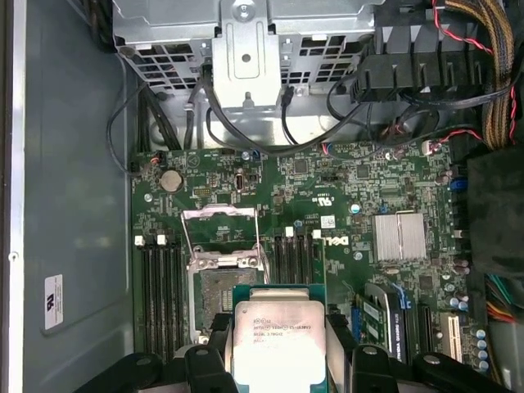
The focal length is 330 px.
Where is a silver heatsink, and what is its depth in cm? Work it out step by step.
Location: (399, 235)
Opposite edges: (374, 238), (424, 235)
Size in the image = sqrt((424 - 374)^2 + (238 - 235)^2) = 50 px
Real size ≈ 4.5 cm
Depth = focal length * real size / size in the image = 330 * 4.5 / 50 = 29.7 cm
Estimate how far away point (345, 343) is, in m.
0.123
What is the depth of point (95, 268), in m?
0.243
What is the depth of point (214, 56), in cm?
23.3
